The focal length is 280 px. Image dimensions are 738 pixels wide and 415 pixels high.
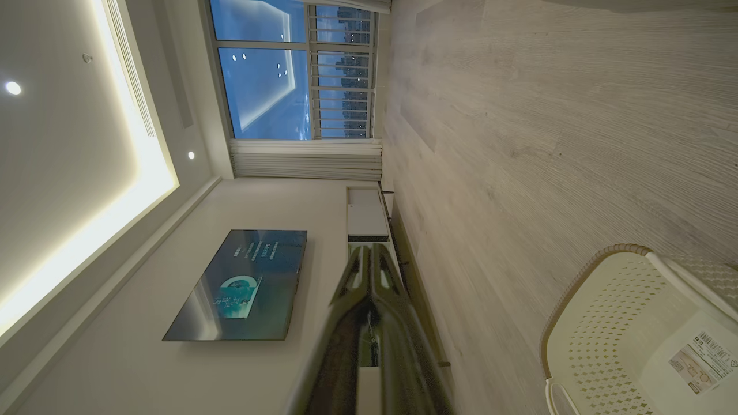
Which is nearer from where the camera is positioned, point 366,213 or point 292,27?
point 366,213

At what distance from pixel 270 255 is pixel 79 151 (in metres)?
1.862

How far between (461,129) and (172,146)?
137.62 inches

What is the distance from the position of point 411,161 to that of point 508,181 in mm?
1410

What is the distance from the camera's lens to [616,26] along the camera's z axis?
527mm

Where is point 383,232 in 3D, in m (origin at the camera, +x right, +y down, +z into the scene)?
(0.121, 0.195, 2.266)

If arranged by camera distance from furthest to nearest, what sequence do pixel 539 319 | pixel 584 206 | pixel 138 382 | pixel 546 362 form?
pixel 138 382, pixel 539 319, pixel 584 206, pixel 546 362

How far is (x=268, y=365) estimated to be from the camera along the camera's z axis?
1.676 meters

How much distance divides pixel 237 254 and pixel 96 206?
1334 mm

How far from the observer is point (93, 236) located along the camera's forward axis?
2400mm

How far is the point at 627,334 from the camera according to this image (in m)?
0.477

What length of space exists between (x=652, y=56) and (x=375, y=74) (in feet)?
12.260

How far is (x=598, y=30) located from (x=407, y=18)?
2.262m

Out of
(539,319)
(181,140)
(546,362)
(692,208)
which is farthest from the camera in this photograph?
(181,140)

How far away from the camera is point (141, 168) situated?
2.958 meters

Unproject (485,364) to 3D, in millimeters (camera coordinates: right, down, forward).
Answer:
(441, 590, 1076)

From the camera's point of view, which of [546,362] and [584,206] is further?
[584,206]

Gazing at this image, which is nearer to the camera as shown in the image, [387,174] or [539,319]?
[539,319]

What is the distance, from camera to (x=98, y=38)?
264.0 centimetres

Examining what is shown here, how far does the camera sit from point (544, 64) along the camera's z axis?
2.417 ft

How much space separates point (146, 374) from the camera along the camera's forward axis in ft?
5.310

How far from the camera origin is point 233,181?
4071mm

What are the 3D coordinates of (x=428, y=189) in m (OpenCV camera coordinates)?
(0.382, -0.114, 1.818)
